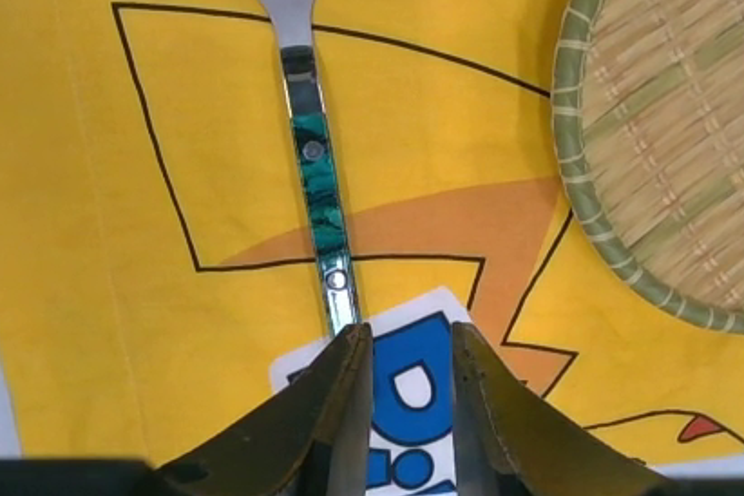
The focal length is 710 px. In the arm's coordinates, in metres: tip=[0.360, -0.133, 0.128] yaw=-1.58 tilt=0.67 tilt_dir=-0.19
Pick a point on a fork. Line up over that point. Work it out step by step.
Fork: pixel (295, 53)
Going straight down, the gripper lands at: (368, 242)
Error right in the picture ≈ -0.024 m
Error up in the picture ≈ 0.065 m
Picture right, in the arm's axes = (cos(yaw), sin(yaw)) = (cos(-1.58), sin(-1.58)) = (-0.009, -1.000)
Picture up, in the arm's axes = (-sin(yaw), cos(yaw)) = (1.000, -0.009)
Move = error right × picture right + error up × picture up = -0.024 × (-0.009, -1.000) + 0.065 × (1.000, -0.009) = (0.065, 0.023) m
Target = tip + move = (0.360, -0.133) + (0.065, 0.023) = (0.425, -0.110) m
Distance to move = √(0.065² + 0.023²) = 0.069 m
Lined up before moving (within 0.02 m)? 0.069 ≥ 0.02, so no
